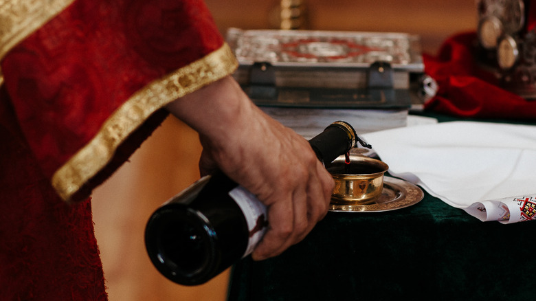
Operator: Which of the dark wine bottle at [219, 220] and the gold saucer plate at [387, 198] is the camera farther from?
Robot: the gold saucer plate
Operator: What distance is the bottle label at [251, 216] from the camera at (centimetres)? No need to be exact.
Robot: 82 cm
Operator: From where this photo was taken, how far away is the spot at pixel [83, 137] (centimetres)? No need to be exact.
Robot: 74 cm
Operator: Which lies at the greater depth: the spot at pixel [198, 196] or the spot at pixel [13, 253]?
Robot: the spot at pixel [13, 253]
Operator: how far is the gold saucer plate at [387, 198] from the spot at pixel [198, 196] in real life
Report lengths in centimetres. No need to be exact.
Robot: 33 cm
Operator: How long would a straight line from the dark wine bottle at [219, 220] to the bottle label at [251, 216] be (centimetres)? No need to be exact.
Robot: 4 cm
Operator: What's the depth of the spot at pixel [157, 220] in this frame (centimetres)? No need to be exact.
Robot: 81 cm
